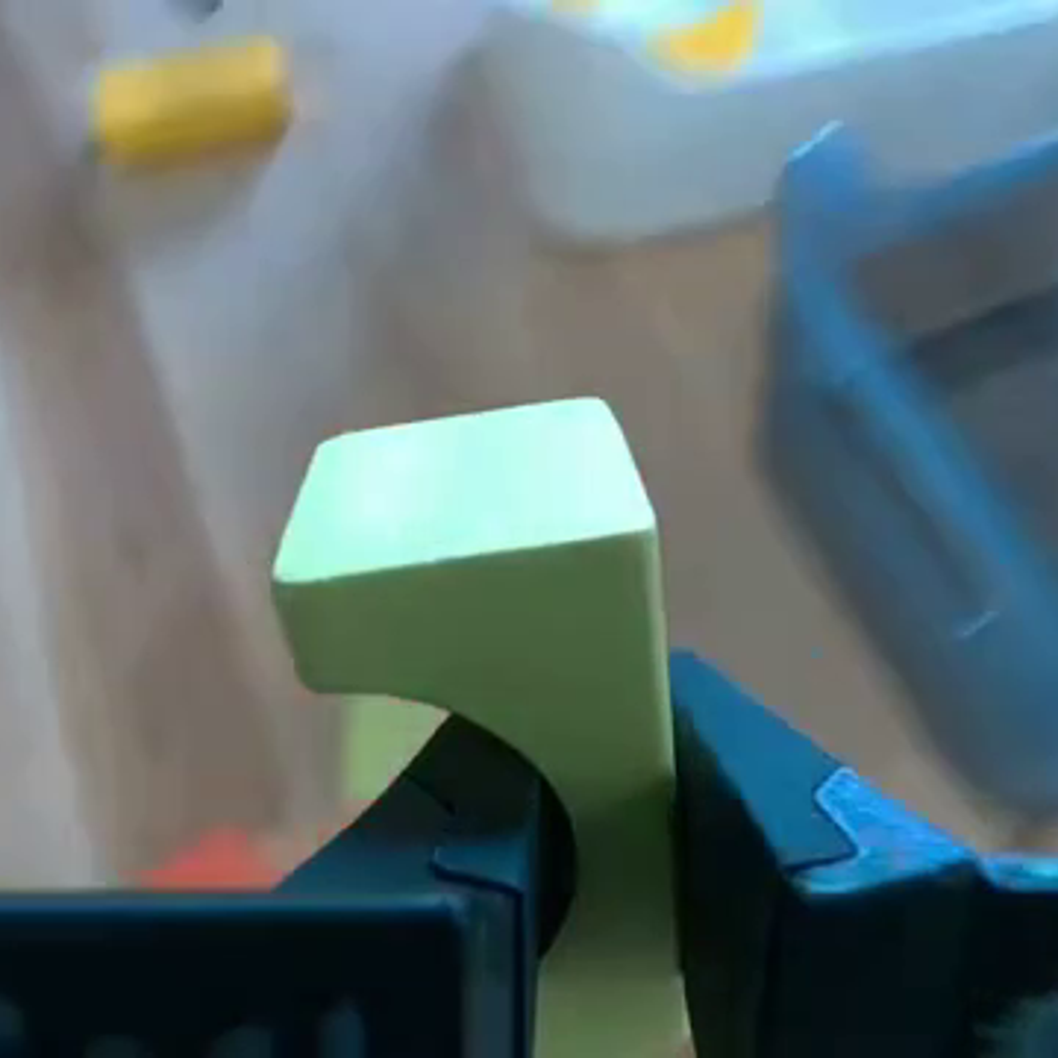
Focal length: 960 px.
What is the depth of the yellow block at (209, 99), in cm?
30.7
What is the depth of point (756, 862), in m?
0.066
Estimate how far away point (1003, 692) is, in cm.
16.7
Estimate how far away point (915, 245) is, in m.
0.231
